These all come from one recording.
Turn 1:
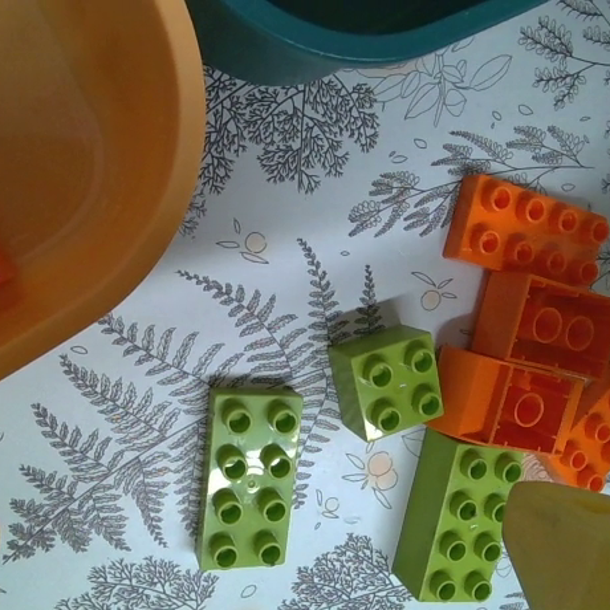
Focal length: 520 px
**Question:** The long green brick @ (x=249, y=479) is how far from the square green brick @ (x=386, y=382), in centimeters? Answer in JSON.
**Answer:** {"result_cm": 5.7}

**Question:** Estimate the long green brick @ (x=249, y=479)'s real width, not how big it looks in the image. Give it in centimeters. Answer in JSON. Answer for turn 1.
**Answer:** {"result_cm": 3.2}

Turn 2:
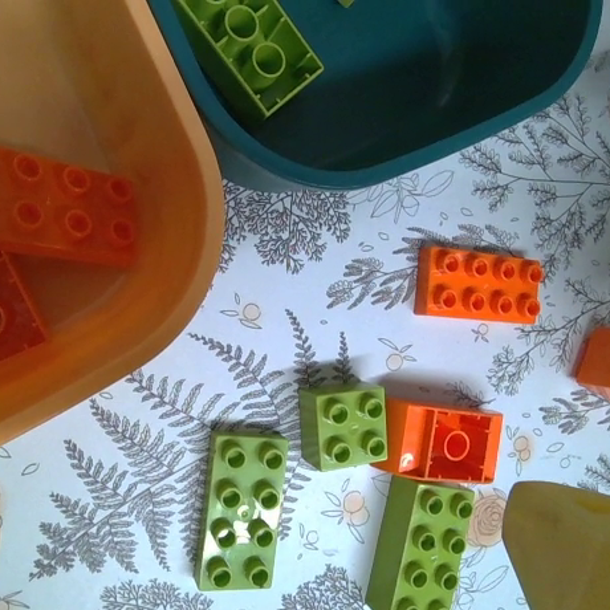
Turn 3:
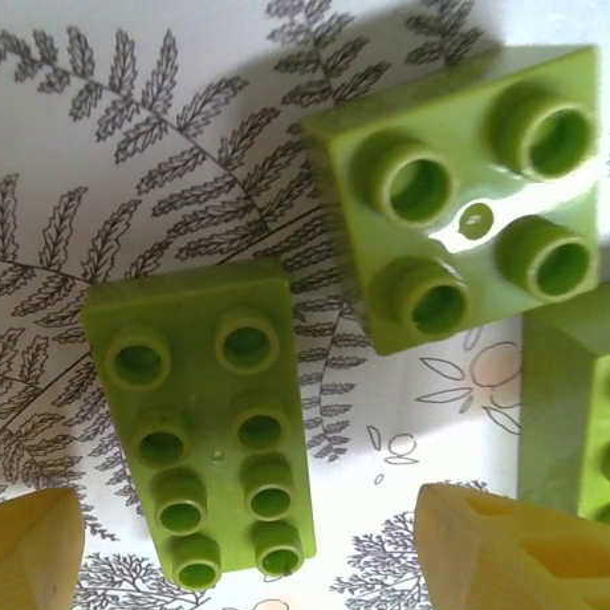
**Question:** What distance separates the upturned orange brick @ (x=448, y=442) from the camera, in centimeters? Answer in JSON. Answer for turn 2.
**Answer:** {"result_cm": 23.0}

